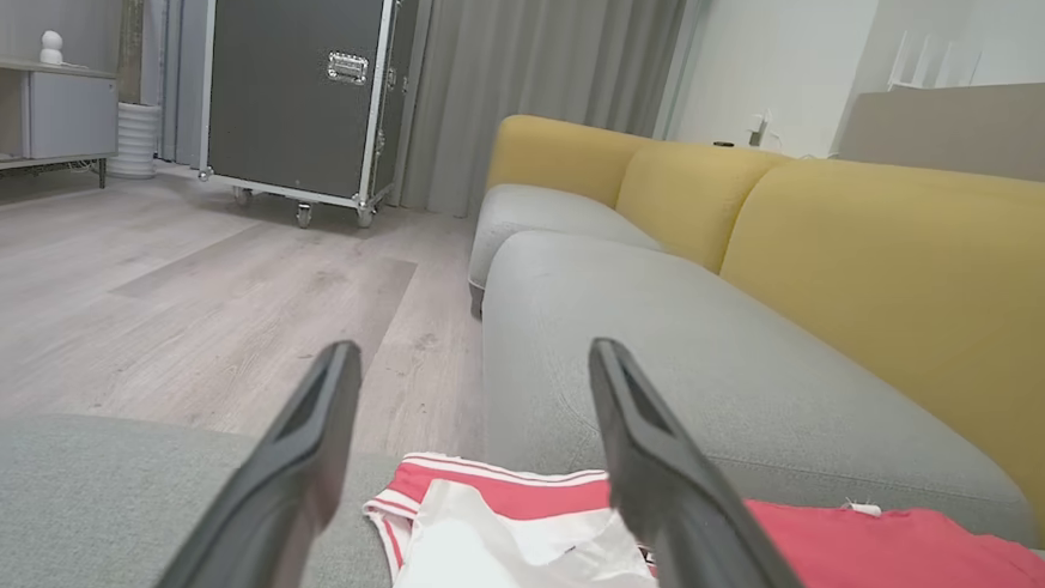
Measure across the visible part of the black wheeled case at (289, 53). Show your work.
Actual span ~ 74.2 cm
Edge pixels: (209, 47), (395, 61)
Span in pixels = sqrt((395 - 209)**2 + (61 - 47)**2) = 187 px
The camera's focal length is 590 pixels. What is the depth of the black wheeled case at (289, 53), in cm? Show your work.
Distance = focal length * actual span / span in pixels = 590 * 74.2 / 187 = 234.1 cm
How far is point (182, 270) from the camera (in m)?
1.77
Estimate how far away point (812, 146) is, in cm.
181.1
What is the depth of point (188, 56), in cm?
330.1
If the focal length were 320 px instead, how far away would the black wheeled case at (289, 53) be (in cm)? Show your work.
Distance = focal length * actual span / span in pixels = 320 * 74.2 / 187 = 127.0 cm
